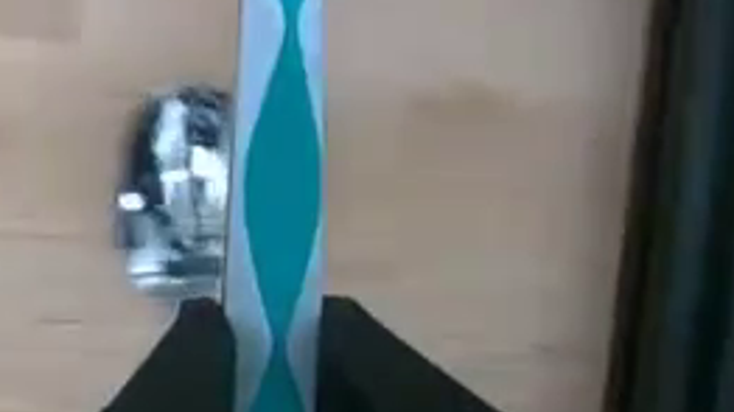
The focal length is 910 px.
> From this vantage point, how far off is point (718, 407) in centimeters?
22 centimetres
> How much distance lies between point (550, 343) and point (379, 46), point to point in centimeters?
8 centimetres
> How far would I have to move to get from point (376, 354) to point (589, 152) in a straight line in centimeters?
15 centimetres
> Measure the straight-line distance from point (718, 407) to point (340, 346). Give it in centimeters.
15 centimetres
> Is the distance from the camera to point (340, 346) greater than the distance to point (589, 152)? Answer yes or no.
no
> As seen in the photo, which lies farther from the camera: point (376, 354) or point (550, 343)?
point (550, 343)
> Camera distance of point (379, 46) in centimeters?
21 centimetres
